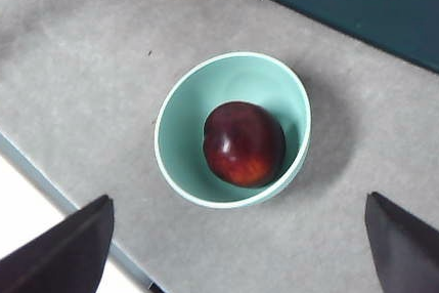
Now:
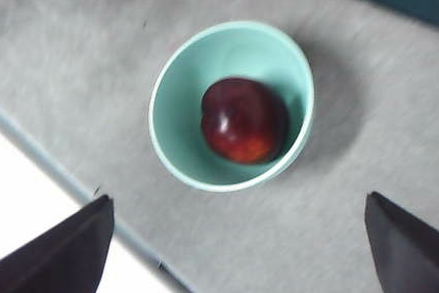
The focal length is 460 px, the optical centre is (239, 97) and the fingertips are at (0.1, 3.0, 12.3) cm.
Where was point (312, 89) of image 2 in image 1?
[309, 116]
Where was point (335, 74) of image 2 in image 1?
[328, 105]
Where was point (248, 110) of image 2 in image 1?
[249, 132]
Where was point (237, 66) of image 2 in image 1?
[240, 92]
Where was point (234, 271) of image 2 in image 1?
[227, 292]
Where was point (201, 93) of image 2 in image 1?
[204, 117]
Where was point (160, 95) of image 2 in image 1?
[166, 116]
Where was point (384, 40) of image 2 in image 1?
[375, 76]
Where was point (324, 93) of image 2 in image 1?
[319, 123]
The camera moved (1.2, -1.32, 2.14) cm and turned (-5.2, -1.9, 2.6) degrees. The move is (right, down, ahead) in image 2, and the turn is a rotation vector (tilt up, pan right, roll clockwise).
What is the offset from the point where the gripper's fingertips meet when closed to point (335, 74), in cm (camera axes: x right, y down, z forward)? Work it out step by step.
Same point in image 1: (328, 105)
Lens distortion: small
Corrected for the turn = (328, 105) rotated by (5.2, 1.9, -2.6) degrees = (344, 59)
Shift in y = 59 - 74 = -15 px
Pixels from centre = 59 - 97 = -38 px
Depth = (focal length * move down - pixels from centre * move ahead) / shift = (460 * (-1.32) - (-38) * 2.14) / (-15) = (-607.2 - (-81.32)) / (-15) = -525.88 / (-15) = 35.1 cm
Right of the camera = (x - centre x) * depth / focal length = (335 - 239) * 35.1 / 460 = 7.3 cm
Down from the camera = (y - centre y) * depth / focal length = (74 - 97) * 35.1 / 460 = -1.8 cm
Offset = (right, down, depth) - fingertips = (7.3, -1.8, 35.1) - (0.1, 3.0, 12.3) = (7.2, -4.8, 22.8) cm
Between the fingers? no
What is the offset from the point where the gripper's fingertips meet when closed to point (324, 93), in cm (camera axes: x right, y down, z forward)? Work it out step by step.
Same point in image 1: (319, 123)
Lens distortion: small
Corrected for the turn = (319, 123) rotated by (5.2, 1.9, -2.6) degrees = (335, 77)
Shift in y = 77 - 93 = -16 px
Pixels from centre = 77 - 97 = -20 px
Depth = (focal length * move down - pixels from centre * move ahead) / shift = (460 * (-1.32) - (-20) * 2.14) / (-16) = (-607.2 - (-42.8)) / (-16) = -564.4 / (-16) = 35.3 cm
Right of the camera = (x - centre x) * depth / focal length = (324 - 239) * 35.3 / 460 = 6.5 cm
Down from the camera = (y - centre y) * depth / focal length = (93 - 97) * 35.3 / 460 = -0.3 cm
Offset = (right, down, depth) - fingertips = (6.5, -0.3, 35.3) - (0.1, 3.0, 12.3) = (6.4, -3.3, 23.0) cm
Between the fingers? no
